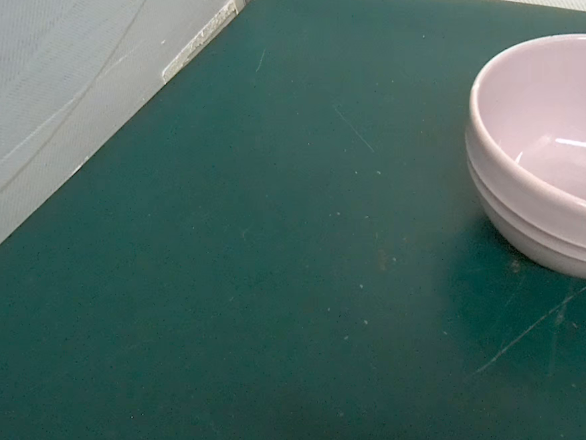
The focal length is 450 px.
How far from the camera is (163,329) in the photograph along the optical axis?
0.205 m

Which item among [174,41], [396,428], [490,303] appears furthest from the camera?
[174,41]

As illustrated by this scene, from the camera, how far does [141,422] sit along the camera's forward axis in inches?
7.00

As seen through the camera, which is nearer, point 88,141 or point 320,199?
point 320,199

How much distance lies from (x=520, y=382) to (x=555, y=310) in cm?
3.7

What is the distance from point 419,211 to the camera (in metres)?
0.226

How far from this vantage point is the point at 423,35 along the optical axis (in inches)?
13.51

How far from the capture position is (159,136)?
0.994ft

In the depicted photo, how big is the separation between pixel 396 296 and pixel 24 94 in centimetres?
26.2

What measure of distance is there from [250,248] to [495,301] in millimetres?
119

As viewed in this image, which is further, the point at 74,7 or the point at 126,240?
the point at 74,7

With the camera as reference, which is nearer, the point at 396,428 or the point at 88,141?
the point at 396,428

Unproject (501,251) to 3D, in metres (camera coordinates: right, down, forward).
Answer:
(0.099, 0.014, 0.200)

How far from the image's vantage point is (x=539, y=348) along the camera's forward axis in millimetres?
166

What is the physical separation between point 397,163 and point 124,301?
15.4cm

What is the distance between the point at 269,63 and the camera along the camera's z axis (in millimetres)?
345

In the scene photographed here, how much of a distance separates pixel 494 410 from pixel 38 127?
316 mm

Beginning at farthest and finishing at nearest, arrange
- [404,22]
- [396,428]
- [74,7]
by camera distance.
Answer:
[404,22] > [74,7] > [396,428]

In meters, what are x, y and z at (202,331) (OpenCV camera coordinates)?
(-0.038, 0.046, 0.201)

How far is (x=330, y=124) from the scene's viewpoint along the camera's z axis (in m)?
0.285

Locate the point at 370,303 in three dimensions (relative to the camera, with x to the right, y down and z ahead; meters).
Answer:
(0.035, 0.035, 0.195)

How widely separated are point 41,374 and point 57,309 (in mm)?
30

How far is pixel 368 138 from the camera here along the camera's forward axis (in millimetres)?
271
